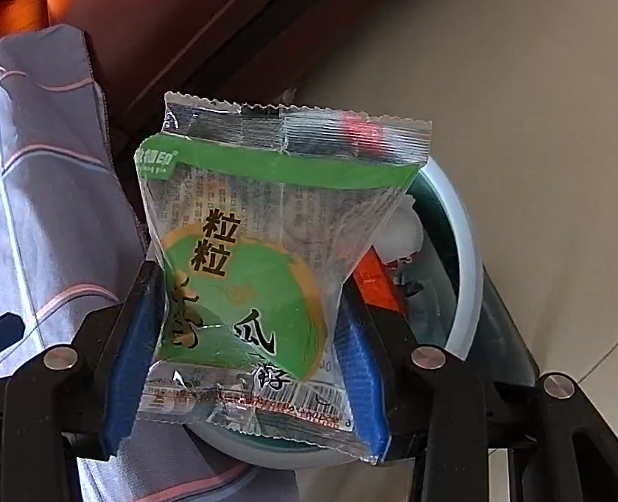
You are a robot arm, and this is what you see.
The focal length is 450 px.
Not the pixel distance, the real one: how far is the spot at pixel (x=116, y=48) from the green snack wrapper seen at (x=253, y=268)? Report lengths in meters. I get 0.489 m.
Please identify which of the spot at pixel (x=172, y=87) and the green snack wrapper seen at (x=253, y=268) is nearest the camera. The closer one is the green snack wrapper seen at (x=253, y=268).
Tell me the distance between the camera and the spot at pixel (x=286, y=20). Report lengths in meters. Estimated at 0.568 m.
